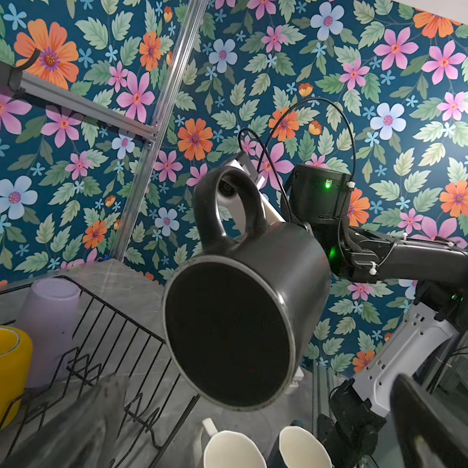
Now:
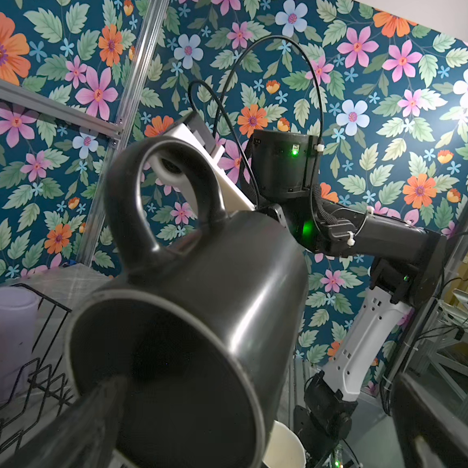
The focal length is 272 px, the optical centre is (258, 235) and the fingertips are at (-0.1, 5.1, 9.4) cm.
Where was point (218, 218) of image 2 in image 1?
[261, 224]
